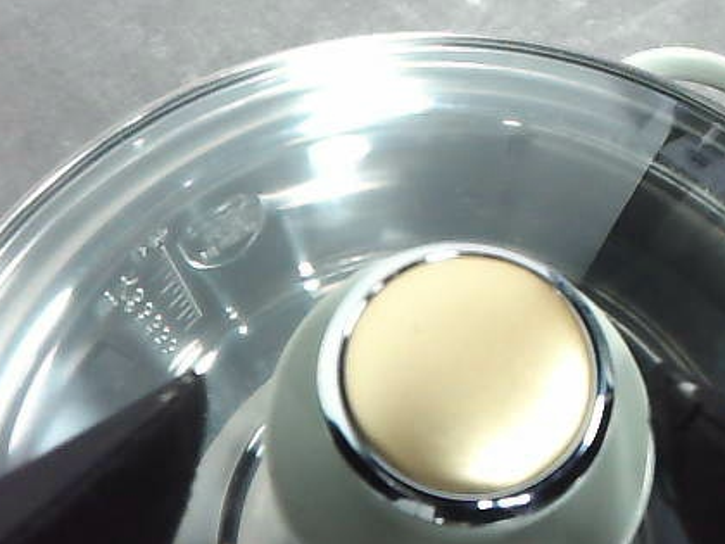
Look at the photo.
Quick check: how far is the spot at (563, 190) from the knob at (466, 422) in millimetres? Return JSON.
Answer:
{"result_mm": 127}
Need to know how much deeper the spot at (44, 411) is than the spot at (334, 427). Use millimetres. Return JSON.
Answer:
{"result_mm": 66}
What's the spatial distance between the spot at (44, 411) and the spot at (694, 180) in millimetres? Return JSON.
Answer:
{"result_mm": 177}
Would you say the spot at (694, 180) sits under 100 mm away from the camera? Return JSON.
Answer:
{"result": false}
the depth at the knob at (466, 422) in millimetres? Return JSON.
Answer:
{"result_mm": 122}
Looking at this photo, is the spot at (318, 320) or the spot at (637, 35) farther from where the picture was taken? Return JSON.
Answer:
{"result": "spot at (637, 35)"}
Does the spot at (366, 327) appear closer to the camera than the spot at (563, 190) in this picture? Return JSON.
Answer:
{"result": true}
